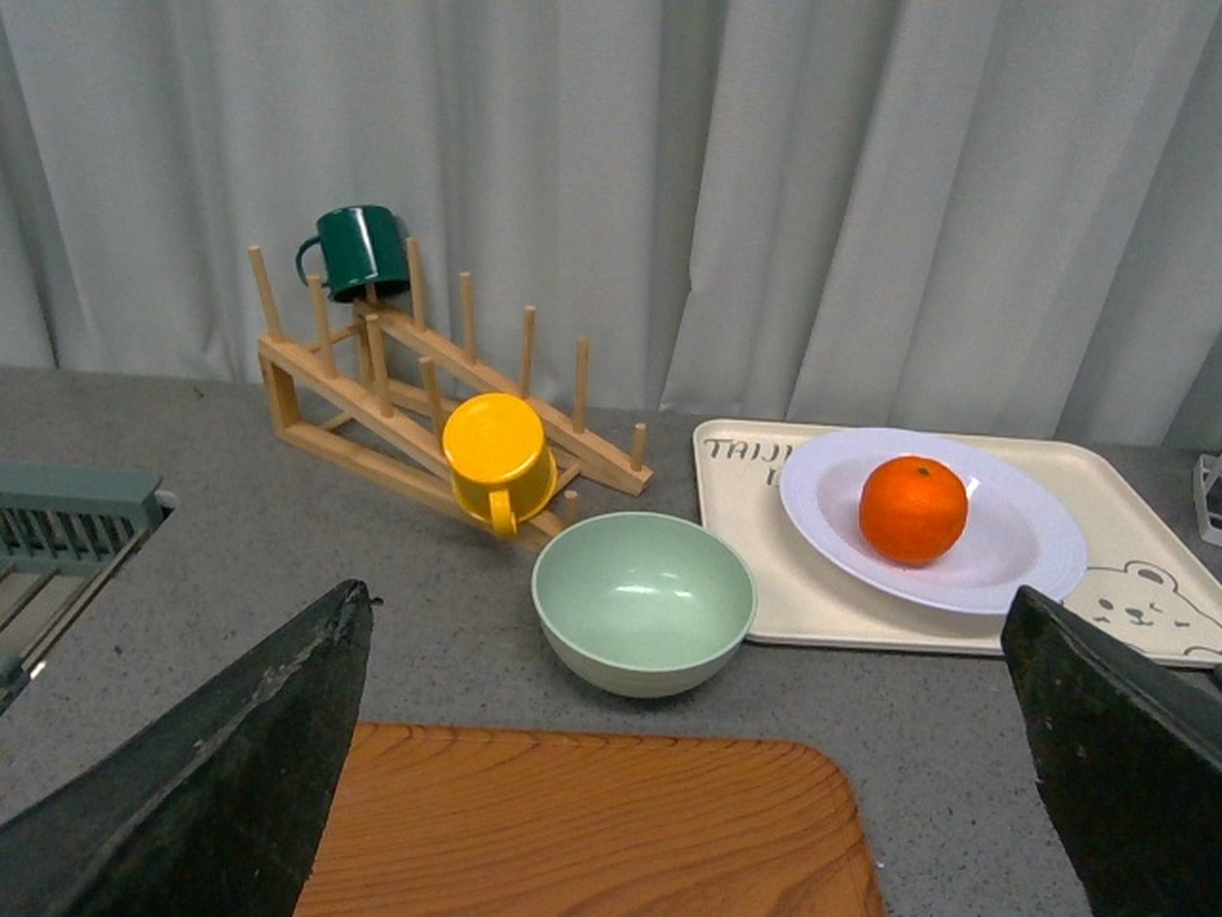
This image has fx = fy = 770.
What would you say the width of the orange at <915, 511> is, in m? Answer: I'd say 0.073 metres.
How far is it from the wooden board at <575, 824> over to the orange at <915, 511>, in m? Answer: Close to 0.313 metres.
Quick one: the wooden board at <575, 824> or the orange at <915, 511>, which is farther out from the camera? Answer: The orange, I'd say.
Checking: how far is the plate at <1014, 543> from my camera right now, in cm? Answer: About 60.1 centimetres.
